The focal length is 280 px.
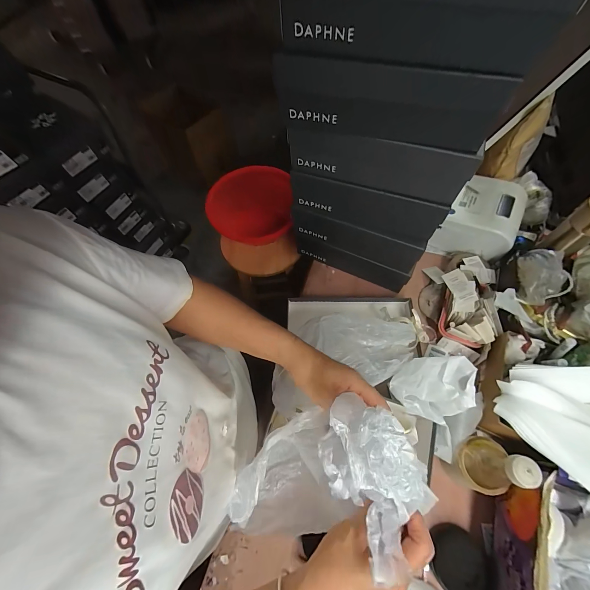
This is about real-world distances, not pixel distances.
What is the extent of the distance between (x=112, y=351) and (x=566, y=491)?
2.300 feet

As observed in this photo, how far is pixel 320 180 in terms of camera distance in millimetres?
535

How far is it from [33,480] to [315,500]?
0.939 ft

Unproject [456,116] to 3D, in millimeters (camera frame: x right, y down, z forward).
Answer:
(212, -234, 366)

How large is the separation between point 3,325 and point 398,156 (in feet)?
1.616

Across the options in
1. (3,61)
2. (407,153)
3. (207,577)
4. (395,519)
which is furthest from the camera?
(3,61)

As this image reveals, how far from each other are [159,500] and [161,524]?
1.6 cm

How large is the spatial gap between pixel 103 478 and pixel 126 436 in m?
0.029

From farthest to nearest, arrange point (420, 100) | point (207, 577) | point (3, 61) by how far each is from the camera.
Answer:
point (3, 61), point (207, 577), point (420, 100)

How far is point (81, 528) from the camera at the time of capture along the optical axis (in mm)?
177

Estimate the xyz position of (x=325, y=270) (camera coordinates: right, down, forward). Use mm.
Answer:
(84, -66, 760)

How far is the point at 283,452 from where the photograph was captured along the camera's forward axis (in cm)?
38.6

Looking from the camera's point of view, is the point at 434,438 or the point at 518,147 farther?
the point at 518,147

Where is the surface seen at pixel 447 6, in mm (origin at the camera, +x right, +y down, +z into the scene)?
(149, -281, 271)

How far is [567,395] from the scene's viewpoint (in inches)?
18.08

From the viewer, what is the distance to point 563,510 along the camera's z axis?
45.3 cm

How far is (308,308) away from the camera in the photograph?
0.710 m

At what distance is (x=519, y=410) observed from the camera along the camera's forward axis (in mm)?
465

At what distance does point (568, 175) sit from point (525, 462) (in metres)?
0.721

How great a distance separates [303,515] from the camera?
0.332 m

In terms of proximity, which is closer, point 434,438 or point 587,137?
point 434,438

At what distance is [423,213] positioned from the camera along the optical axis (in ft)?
1.675

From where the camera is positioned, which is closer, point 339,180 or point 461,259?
point 339,180
